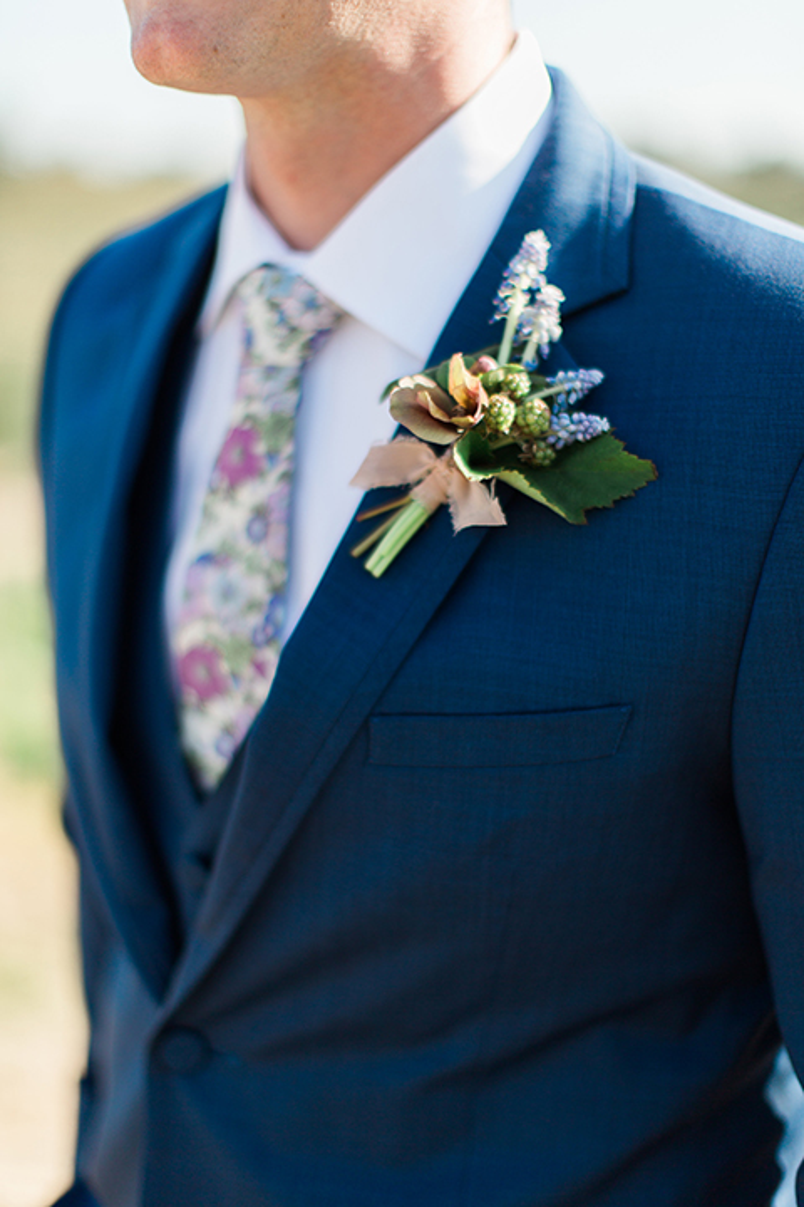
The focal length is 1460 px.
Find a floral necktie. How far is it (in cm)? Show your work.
Location: (243, 527)
Opposite edges: (203, 783), (283, 270)
Size in pixels = √((283 − 203)² + (783 − 270)²) = 519 px
True size ≈ 22.9 cm
Depth = focal length × true size ÷ size in pixels = 1460 × 22.9 ÷ 519 = 64.4 cm
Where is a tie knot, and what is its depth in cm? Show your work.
Location: (283, 315)
Opposite edges: (250, 272), (312, 351)
Size in pixels = √((312 − 250)² + (351 − 272)²) = 100 px
True size ≈ 4.5 cm
Depth = focal length × true size ÷ size in pixels = 1460 × 4.5 ÷ 100 = 65.7 cm
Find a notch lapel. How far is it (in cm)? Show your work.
Location: (426, 569)
Opposite edges: (171, 1004), (607, 139)
Size in pixels = √((607 − 171)² + (1004 − 139)²) = 969 px
True size ≈ 38.3 cm
Depth = focal length × true size ÷ size in pixels = 1460 × 38.3 ÷ 969 = 57.7 cm
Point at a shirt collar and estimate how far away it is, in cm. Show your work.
Location: (407, 217)
Opposite edges: (203, 334), (548, 119)
Size in pixels = √((548 − 203)² + (334 − 119)²) = 407 px
True size ≈ 17.2 cm
Depth = focal length × true size ÷ size in pixels = 1460 × 17.2 ÷ 407 = 61.7 cm
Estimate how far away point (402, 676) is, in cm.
56.3
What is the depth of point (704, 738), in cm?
55.6
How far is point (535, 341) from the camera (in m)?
0.565
